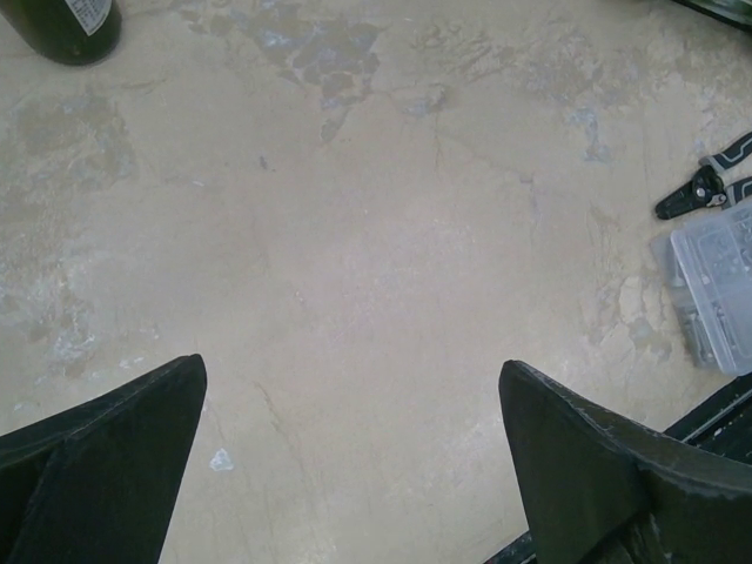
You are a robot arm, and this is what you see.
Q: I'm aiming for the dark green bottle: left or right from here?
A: Left
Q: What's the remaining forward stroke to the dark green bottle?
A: Roughly 28.4 centimeters
